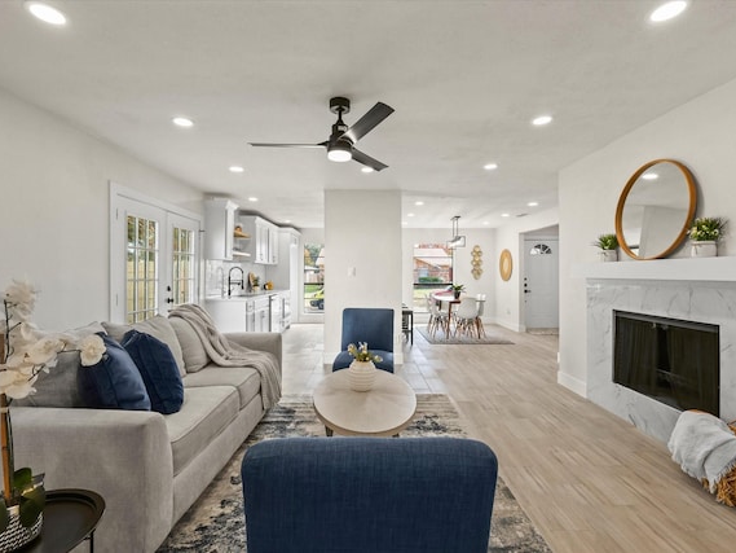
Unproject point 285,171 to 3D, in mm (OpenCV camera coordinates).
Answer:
(-962, -1215, 4519)

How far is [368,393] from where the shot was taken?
253cm

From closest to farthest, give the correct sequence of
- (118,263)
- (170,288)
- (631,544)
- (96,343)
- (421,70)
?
(96,343) → (631,544) → (421,70) → (118,263) → (170,288)

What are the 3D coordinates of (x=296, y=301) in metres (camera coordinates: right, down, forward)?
(-1.79, 0.62, 9.78)

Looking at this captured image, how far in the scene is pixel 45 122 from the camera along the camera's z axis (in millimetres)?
2919

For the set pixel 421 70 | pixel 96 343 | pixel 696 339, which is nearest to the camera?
pixel 96 343

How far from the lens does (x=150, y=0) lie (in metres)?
1.72

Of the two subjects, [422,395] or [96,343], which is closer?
[96,343]

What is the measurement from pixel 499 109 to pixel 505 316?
7.31 metres

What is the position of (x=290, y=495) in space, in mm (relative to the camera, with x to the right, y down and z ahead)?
(-158, 445, 794)

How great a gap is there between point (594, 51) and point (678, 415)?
261 centimetres

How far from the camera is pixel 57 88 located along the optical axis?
255cm

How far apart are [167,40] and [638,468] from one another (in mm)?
3830

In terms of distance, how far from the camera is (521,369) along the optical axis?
5.19m

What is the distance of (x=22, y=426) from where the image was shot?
5.22 ft

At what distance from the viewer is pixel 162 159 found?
4110mm

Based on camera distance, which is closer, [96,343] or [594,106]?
[96,343]

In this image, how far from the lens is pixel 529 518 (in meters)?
2.07

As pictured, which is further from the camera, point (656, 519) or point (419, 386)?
point (419, 386)

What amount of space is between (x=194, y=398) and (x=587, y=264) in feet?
11.6

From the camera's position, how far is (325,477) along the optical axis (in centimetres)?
79

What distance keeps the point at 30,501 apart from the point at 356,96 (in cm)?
255

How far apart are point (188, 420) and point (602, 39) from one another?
295cm
